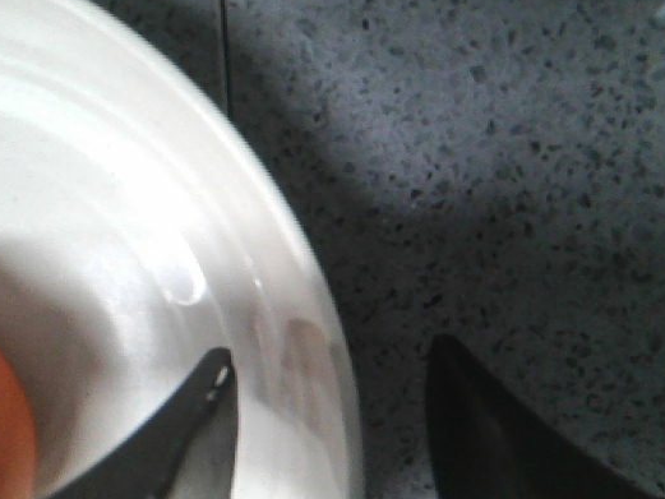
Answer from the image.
d_depth(the spot at pixel (96, 300), the spot at pixel (485, 448)) (mm) = 65
point-to-point distance the spot at pixel (89, 77)–the spot at pixel (448, 27) (mm) = 73
3D dist the spot at pixel (110, 229) to the spot at pixel (96, 300) (mm) = 17
